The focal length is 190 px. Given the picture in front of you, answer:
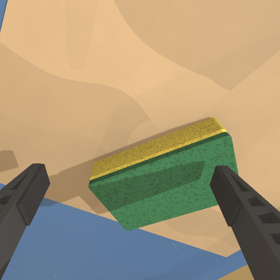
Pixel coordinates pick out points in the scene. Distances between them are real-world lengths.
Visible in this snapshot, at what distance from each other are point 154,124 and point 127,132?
2.0 cm

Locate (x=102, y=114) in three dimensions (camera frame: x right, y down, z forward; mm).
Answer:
(-25, -17, 127)

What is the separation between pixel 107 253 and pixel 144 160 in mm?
173

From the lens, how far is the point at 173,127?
0.137 metres

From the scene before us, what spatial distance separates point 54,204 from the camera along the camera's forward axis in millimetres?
178

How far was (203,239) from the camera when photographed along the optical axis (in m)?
0.227

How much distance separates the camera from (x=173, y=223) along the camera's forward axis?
205mm

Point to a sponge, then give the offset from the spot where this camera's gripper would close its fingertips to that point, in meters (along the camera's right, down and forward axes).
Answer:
(163, 175), offset (0.021, 0.002, 0.011)

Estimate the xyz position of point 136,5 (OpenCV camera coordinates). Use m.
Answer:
(-0.002, -0.066, 0.095)

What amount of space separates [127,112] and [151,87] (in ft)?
0.075

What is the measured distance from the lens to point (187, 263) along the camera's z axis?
0.265 metres

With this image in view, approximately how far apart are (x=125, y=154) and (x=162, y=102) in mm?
45

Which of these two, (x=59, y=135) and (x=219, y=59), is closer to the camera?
(x=219, y=59)

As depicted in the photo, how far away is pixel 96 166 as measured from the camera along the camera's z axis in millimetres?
142

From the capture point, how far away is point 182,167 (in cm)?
12.4

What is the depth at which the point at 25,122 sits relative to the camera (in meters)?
0.127
